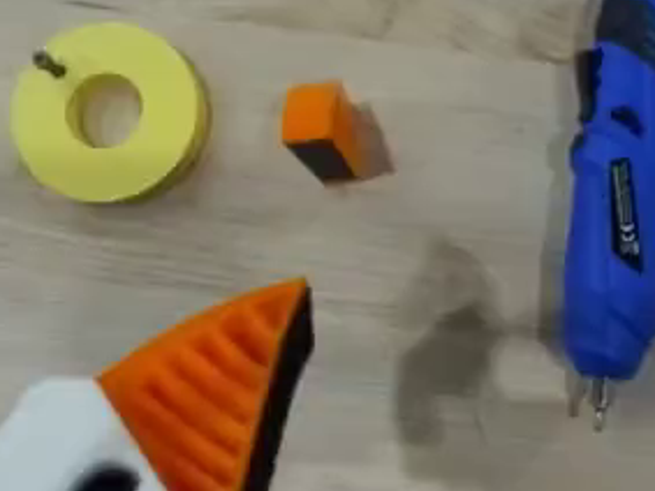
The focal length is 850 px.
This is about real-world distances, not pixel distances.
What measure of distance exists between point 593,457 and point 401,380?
0.099 m

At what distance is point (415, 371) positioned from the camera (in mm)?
408

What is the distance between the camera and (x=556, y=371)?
396 millimetres

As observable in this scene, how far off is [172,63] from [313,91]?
0.094 metres

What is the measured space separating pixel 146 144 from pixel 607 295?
9.05 inches

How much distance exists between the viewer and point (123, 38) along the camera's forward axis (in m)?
0.437

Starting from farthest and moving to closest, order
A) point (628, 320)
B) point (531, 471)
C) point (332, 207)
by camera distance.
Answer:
1. point (332, 207)
2. point (531, 471)
3. point (628, 320)

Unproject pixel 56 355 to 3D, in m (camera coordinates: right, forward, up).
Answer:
(-0.128, 0.439, -0.053)

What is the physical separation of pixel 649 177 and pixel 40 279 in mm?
296

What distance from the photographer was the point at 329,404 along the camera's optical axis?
1.356 feet

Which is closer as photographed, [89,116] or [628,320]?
[628,320]

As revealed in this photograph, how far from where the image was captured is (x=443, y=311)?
0.409m

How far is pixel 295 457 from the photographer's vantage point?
0.413 meters

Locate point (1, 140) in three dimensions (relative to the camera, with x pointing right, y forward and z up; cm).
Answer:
(-15.9, 45.8, 5.3)

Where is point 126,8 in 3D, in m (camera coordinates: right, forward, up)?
(-0.100, 0.456, 0.121)

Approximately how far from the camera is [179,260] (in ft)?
1.427

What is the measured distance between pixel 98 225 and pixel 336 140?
0.487ft

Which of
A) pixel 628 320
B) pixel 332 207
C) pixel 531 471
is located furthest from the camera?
pixel 332 207

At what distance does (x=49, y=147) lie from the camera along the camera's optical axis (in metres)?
0.437

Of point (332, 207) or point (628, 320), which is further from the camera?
point (332, 207)

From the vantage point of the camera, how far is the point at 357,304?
1.369ft

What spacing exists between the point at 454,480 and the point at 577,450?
6.0 centimetres

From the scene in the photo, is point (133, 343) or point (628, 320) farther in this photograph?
point (133, 343)
